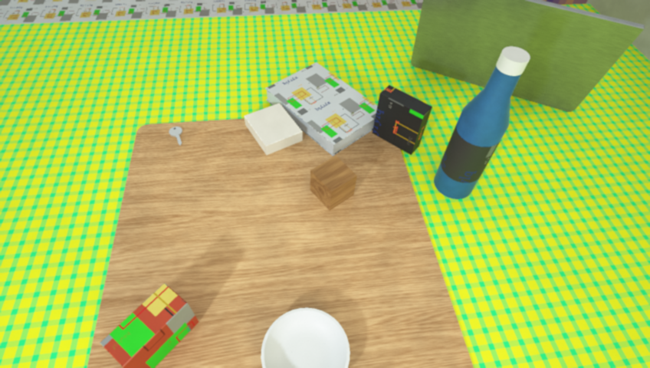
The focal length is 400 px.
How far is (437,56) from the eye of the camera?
0.75 meters

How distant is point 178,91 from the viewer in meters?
0.72

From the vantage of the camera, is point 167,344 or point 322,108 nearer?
point 167,344

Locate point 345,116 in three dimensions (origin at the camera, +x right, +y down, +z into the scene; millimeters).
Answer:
(34, -112, 661)

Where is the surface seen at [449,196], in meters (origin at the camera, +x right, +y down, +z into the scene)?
(0.187, 0.019, 0.601)

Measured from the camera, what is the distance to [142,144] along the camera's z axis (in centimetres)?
63.8

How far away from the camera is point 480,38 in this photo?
0.68m

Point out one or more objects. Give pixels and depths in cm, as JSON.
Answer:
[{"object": "block", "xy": [333, 182], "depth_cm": 54.9}, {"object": "book", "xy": [324, 107], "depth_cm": 67.1}, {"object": "bottle", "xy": [480, 128], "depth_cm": 49.2}, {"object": "box", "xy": [151, 330], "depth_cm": 40.4}]

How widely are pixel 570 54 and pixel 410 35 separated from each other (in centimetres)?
33.2

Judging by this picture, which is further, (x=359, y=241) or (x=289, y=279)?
(x=359, y=241)

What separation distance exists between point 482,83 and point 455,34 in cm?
12.3

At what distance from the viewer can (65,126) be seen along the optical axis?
2.158ft

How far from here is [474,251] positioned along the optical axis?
1.800 ft

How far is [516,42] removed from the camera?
0.66 metres

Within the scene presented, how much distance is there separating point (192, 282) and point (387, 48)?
1.979 feet

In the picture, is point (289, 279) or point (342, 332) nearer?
point (342, 332)

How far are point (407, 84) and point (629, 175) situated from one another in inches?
15.63

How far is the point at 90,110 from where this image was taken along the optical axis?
68.3cm
